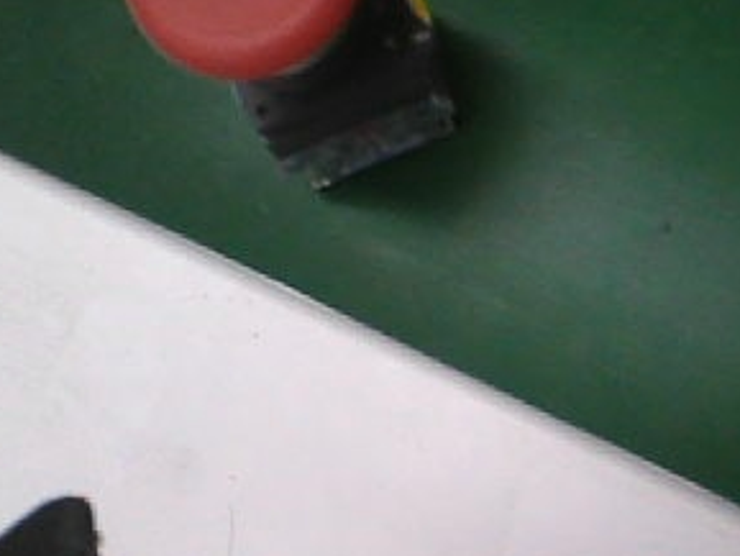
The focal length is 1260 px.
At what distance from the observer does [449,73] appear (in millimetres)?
260

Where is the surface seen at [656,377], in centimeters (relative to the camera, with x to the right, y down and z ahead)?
(5.5, 1.9, 24.0)

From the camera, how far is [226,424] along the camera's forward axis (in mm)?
333

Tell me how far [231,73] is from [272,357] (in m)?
0.14

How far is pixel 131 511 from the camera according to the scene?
1.100ft

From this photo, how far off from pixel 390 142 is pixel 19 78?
0.09m

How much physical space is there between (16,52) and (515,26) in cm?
11.0

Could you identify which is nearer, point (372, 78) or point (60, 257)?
point (372, 78)

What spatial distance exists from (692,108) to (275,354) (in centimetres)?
13.5

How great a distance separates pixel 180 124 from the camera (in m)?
0.27

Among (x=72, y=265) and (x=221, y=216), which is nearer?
(x=221, y=216)

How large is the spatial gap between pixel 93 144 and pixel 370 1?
87 mm

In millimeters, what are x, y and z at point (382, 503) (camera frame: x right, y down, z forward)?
(3, 56, 320)

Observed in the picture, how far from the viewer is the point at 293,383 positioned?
13.01 inches

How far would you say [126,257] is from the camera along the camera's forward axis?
347mm

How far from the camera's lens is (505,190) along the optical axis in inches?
9.97

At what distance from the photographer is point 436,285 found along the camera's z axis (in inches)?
9.99

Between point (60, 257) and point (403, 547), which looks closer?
point (403, 547)

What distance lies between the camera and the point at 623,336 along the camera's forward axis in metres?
0.24

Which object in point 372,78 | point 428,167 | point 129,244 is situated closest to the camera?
point 372,78

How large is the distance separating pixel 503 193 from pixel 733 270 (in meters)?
0.05

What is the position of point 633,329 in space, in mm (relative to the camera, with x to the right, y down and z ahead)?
(51, 10, 243)

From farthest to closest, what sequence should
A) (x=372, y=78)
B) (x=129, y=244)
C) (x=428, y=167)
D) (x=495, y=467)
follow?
(x=129, y=244), (x=495, y=467), (x=428, y=167), (x=372, y=78)
